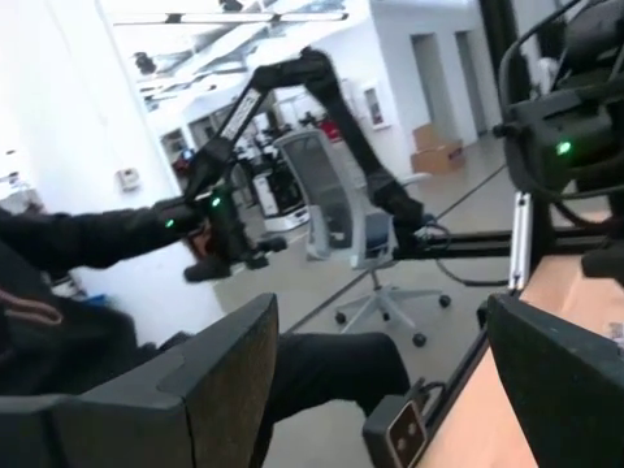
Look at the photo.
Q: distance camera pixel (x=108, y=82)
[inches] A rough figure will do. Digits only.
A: 109
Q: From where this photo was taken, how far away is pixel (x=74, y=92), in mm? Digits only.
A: 2673
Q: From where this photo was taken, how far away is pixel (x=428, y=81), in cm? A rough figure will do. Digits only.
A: 546
